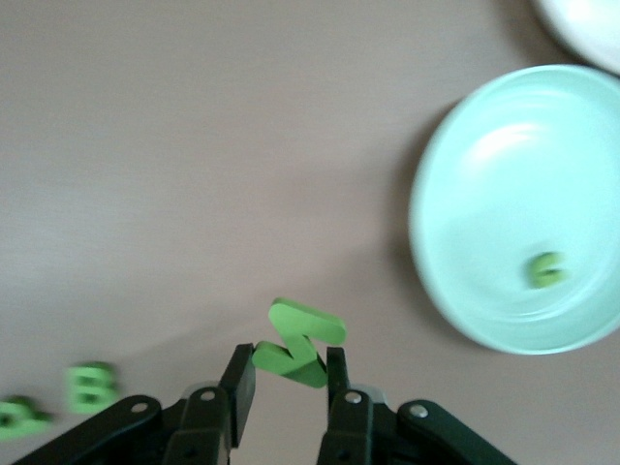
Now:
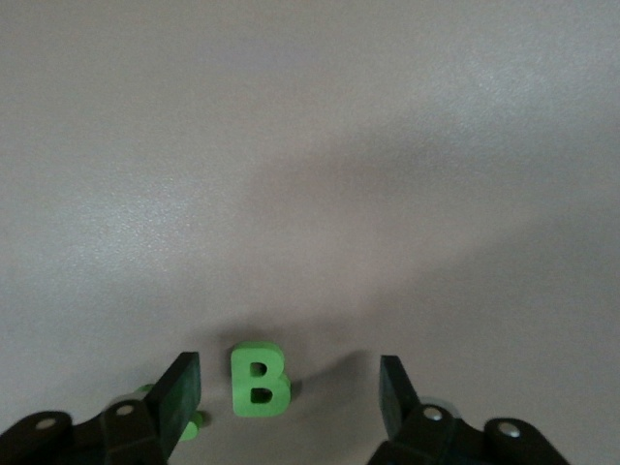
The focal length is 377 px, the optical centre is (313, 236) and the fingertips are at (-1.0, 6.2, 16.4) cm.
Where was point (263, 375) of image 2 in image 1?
[90, 385]
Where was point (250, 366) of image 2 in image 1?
[81, 379]
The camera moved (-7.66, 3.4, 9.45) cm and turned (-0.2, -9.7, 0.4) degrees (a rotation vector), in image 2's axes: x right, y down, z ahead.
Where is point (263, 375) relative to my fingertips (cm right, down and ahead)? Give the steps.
In image 1: (90, 385)
Lens distortion: small
Corrected for the turn = (90, 385) rotated by (0.2, 9.7, -0.4) degrees = (170, 373)
Parallax in x = 170 - 263 = -93 px
Pixels from centre = 170 - 313 = -143 px
Depth = (focal length × move right - pixels from centre × move ahead) / parallax = (377 × (-7.66) - (-143) × 9.45) / (-93) = (-2887.82 - (-1351.35)) / (-93) = -1536.47 / (-93) = 16.5 cm
Right of the camera = (x - centre x) × depth / focal length = (263 - 313) × 16.5 / 377 = -2.2 cm
Down from the camera = (y - centre y) × depth / focal length = (375 - 236) × 16.5 / 377 = 6.1 cm
Offset = (right, down, depth) - fingertips = (-2.2, 6.1, 16.5) - (-1.0, 6.2, 16.4) = (-1.2, -0.1, 0.1) cm
Would closing now pinch that exact spot? yes
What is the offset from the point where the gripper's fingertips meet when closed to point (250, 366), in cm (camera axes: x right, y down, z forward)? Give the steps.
In image 1: (81, 379)
Lens distortion: small
Corrected for the turn = (81, 379) rotated by (0.2, 9.7, -0.4) degrees = (162, 367)
Parallax in x = 162 - 250 = -88 px
Pixels from centre = 162 - 313 = -151 px
Depth = (focal length × move right - pixels from centre × move ahead) / parallax = (377 × (-7.66) - (-151) × 9.45) / (-88) = (-2887.82 - (-1426.95)) / (-88) = -1460.87 / (-88) = 16.6 cm
Right of the camera = (x - centre x) × depth / focal length = (250 - 313) × 16.6 / 377 = -2.8 cm
Down from the camera = (y - centre y) × depth / focal length = (366 - 236) × 16.6 / 377 = 5.7 cm
Offset = (right, down, depth) - fingertips = (-2.8, 5.7, 16.6) - (-1.0, 6.2, 16.4) = (-1.8, -0.5, 0.2) cm
Would closing now pinch that exact spot? yes
